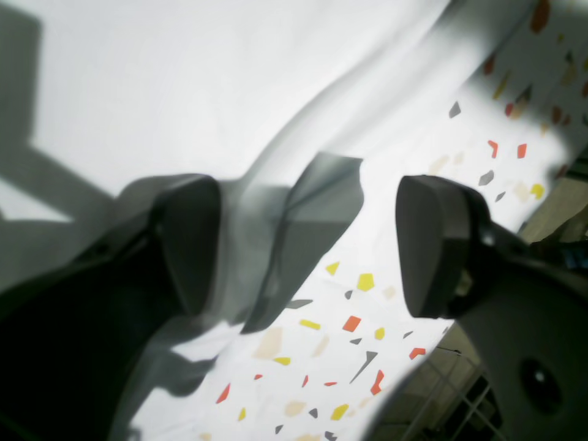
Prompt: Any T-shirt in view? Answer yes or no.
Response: yes

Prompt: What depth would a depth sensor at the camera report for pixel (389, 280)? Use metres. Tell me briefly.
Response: Roughly 0.162 m.

